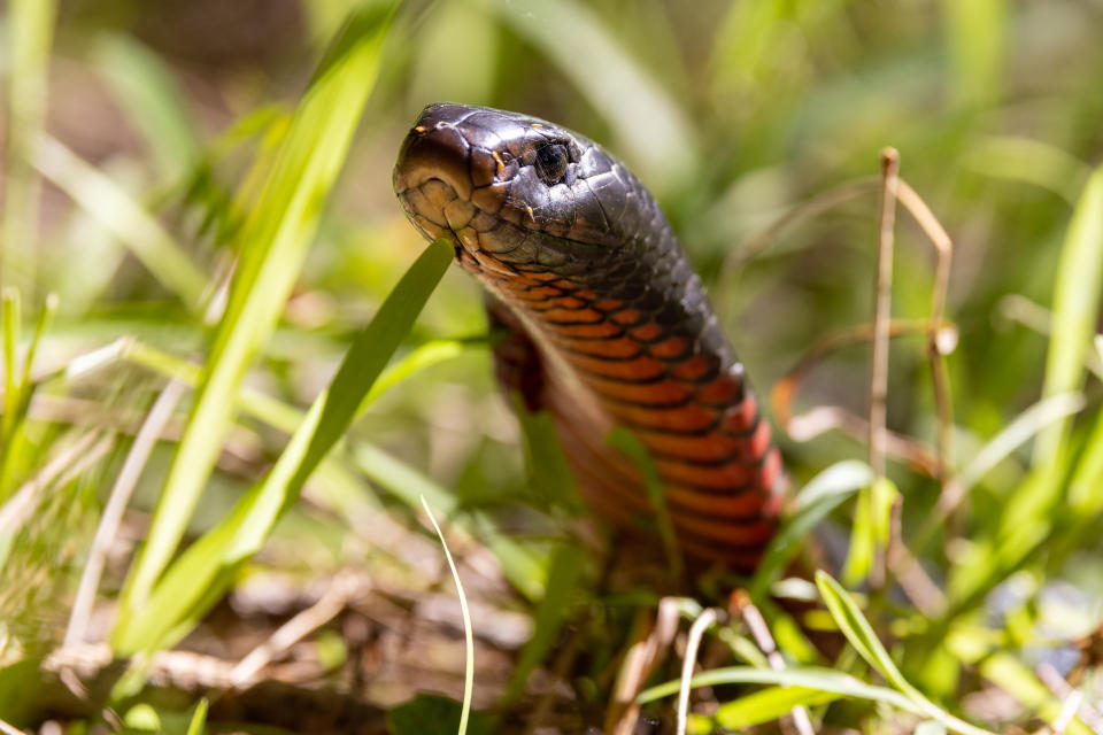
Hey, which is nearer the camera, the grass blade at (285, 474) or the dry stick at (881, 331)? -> the grass blade
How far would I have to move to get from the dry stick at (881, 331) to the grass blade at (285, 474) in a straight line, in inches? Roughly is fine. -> ~4 in
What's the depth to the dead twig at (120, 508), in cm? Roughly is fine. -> ~22 cm
